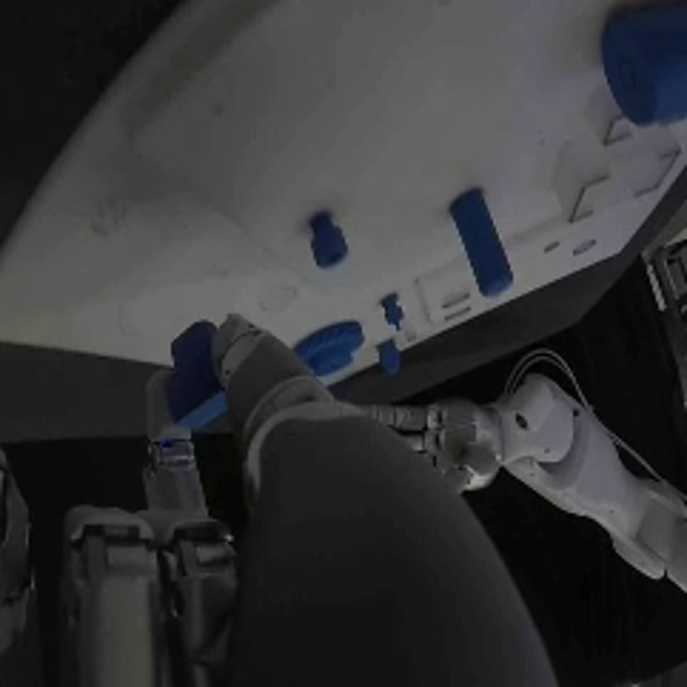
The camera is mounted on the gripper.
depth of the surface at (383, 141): 127 millimeters
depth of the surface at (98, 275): 139 millimeters
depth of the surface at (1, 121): 74 millimeters
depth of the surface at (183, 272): 167 millimeters
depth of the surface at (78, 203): 106 millimeters
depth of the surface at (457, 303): 335 millimeters
